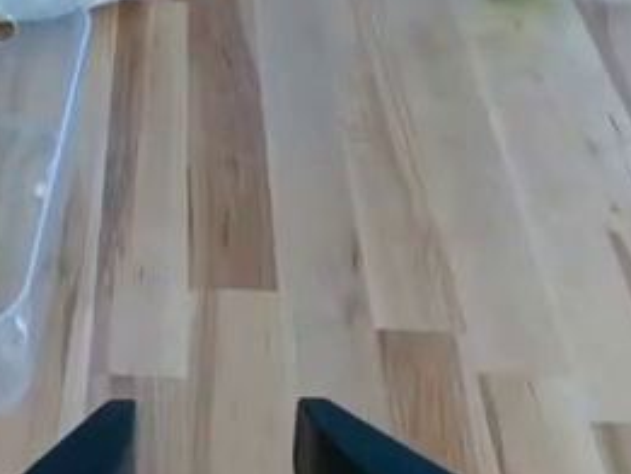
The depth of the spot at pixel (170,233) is 39 cm.
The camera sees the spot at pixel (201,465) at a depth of 31 cm.
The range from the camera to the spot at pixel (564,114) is 51 cm.
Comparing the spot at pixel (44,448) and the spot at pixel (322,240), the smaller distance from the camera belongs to the spot at pixel (44,448).
